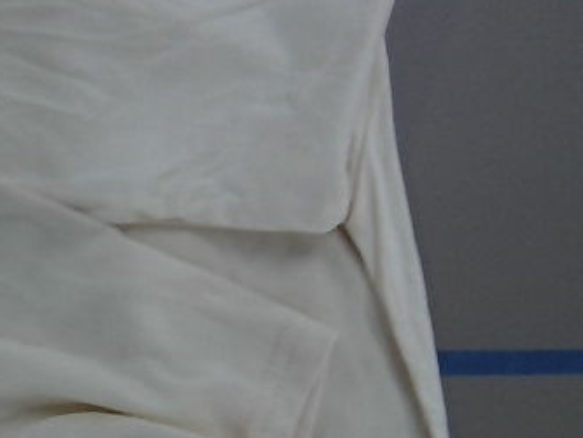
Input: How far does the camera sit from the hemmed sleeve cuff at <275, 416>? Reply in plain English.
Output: The estimated depth of the hemmed sleeve cuff at <275, 416> from the camera is 28.9 cm.
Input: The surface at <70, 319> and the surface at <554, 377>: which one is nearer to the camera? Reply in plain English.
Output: Of the surface at <70, 319> and the surface at <554, 377>, nearest the camera position is the surface at <70, 319>.
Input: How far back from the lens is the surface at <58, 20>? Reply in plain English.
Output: The surface at <58, 20> is at a depth of 29.6 cm.
